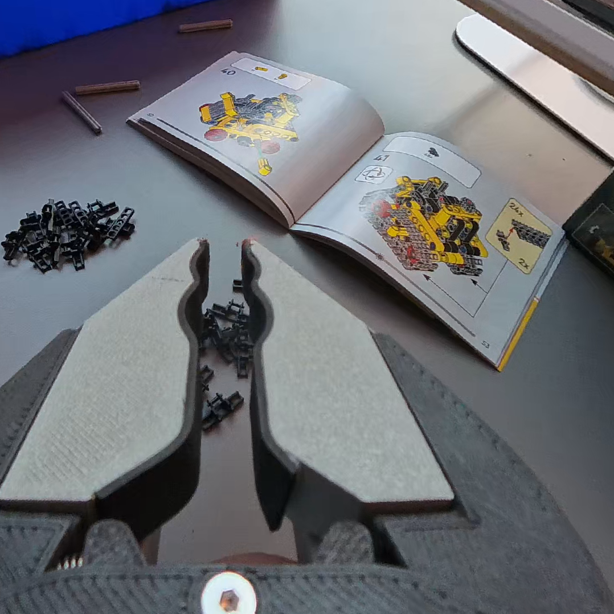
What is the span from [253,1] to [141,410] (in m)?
0.369

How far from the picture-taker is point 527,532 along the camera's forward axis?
6.8 cm

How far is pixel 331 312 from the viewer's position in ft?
0.343

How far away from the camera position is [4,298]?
0.617 ft

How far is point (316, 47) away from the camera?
1.070ft

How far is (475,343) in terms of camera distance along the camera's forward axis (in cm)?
22.8

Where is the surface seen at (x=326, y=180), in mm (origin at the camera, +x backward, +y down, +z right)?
(-258, -71, 8)

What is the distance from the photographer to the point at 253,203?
9.54 inches

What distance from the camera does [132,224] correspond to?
0.716 feet

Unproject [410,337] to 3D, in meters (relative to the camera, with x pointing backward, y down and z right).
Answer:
(-0.227, 0.013, 0.045)

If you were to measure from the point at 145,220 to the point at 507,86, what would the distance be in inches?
10.74

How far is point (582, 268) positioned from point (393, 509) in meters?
0.245

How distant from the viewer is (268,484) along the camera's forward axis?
0.076 metres

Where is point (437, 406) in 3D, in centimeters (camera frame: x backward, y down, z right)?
(-8.5, 1.7, 2.1)

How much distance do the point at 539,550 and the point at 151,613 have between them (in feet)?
0.161

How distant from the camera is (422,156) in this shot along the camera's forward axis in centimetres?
26.6
